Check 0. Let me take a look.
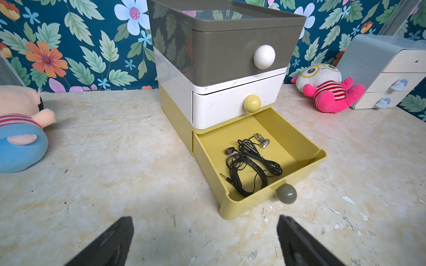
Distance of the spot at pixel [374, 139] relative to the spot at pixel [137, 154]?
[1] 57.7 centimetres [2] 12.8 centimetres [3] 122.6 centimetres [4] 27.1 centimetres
1
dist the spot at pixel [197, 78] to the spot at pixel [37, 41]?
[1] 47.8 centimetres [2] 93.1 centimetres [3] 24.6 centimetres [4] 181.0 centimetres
1
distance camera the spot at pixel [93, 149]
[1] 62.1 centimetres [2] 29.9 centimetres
2
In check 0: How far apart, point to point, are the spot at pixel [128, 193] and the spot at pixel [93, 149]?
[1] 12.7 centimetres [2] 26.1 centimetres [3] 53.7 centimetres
1
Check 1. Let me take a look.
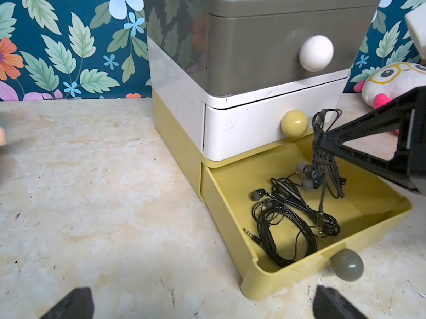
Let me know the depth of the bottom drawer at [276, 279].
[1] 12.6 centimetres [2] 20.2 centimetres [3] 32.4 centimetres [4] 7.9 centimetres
2
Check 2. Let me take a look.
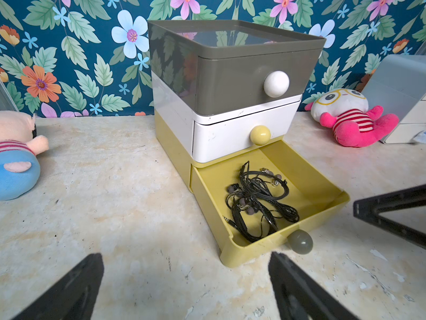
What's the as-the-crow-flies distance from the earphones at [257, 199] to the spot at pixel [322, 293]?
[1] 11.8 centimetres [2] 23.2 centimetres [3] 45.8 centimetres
2
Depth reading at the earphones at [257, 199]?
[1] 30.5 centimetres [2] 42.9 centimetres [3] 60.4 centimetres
1
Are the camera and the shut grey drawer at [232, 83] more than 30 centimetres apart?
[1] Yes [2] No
2
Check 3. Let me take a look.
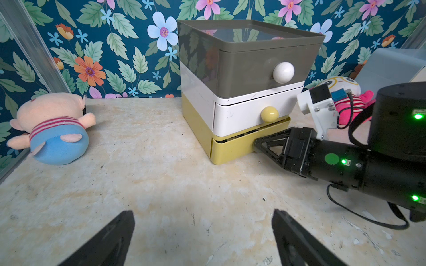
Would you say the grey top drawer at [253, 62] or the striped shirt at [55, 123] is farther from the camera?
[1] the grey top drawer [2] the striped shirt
2
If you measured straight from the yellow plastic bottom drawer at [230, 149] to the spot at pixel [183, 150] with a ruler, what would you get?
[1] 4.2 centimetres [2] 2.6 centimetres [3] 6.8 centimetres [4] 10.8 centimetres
4
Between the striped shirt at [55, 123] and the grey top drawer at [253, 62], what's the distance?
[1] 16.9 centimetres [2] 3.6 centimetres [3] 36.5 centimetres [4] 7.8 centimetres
3
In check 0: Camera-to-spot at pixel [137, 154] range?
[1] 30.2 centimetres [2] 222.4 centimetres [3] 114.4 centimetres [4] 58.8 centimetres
1
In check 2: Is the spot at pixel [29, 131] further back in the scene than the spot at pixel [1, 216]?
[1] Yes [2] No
1
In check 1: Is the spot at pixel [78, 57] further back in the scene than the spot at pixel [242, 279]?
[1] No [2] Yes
2
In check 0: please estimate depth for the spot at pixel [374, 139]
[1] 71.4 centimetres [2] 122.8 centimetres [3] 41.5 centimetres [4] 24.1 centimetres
3
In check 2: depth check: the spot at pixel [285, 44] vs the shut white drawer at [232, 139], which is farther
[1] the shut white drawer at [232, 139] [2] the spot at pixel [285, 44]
1
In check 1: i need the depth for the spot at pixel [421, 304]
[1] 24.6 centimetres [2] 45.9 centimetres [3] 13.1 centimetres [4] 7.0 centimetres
1
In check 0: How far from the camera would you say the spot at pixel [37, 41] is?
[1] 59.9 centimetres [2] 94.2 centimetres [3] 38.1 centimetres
3
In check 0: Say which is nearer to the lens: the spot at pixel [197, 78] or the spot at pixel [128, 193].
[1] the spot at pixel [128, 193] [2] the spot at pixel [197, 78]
2
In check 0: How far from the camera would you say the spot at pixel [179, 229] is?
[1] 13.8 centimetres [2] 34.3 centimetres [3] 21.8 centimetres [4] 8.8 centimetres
3
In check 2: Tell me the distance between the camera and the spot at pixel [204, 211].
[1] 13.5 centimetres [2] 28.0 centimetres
2
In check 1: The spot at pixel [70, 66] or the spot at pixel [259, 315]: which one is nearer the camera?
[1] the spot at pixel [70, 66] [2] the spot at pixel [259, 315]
2
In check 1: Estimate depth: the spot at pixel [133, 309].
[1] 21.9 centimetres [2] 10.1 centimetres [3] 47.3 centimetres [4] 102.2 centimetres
1
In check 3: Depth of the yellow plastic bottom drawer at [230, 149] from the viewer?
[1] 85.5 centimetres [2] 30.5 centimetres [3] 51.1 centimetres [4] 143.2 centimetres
2
